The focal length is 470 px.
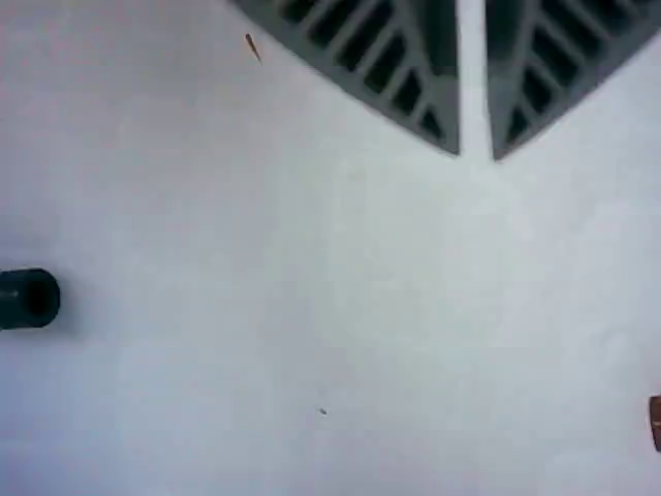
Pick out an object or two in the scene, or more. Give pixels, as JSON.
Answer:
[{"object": "copper bolt", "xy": [656, 422]}, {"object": "black sleeve", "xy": [26, 298]}]

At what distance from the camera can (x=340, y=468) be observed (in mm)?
240
